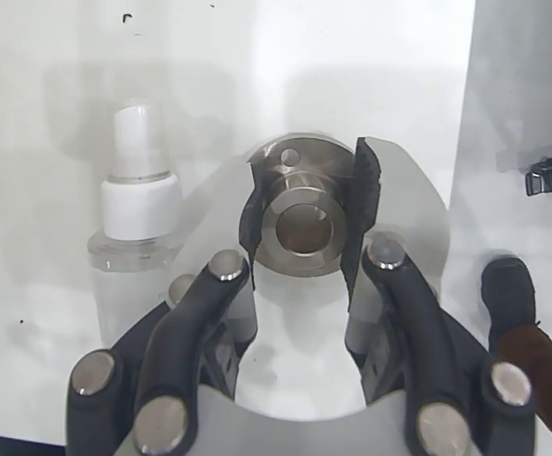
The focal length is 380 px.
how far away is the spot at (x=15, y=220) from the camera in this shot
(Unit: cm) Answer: 18.0
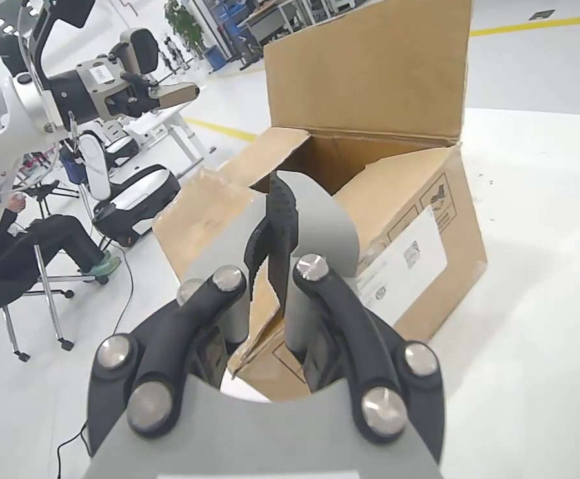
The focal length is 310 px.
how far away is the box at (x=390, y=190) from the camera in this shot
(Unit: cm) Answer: 24.1
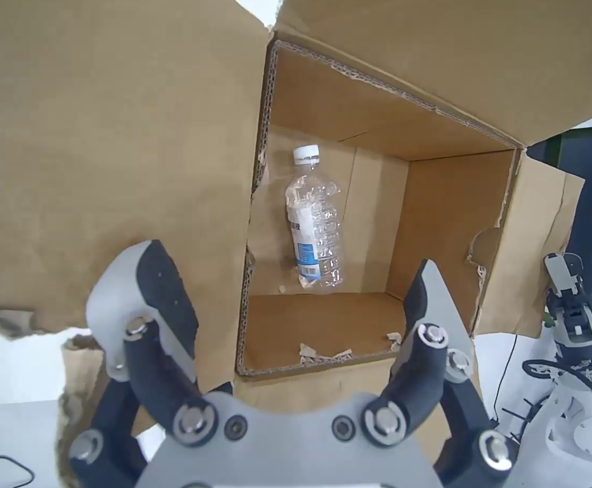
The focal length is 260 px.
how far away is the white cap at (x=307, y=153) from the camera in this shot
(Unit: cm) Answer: 31.7
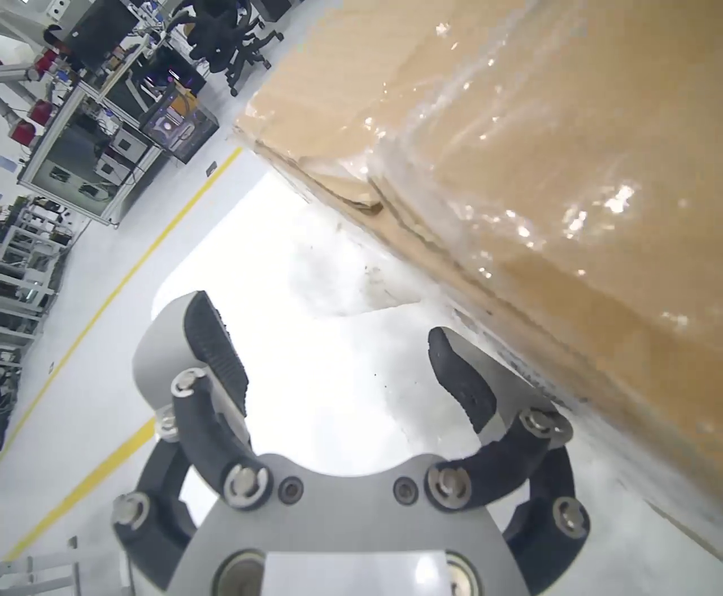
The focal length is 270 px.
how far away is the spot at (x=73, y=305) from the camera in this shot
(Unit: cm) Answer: 273.3
